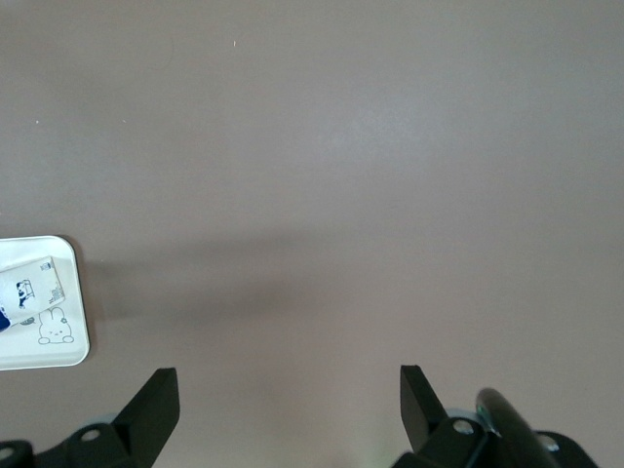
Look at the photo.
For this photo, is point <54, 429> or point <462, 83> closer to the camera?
Point <462, 83>

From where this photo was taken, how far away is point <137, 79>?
~56.2 centimetres

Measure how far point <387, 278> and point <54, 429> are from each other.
~63.5 centimetres

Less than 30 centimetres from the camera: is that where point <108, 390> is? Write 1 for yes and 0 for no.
0

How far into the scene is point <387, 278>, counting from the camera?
~60.4 centimetres

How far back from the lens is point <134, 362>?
~63.3 centimetres

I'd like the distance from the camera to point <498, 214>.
~58.7 centimetres

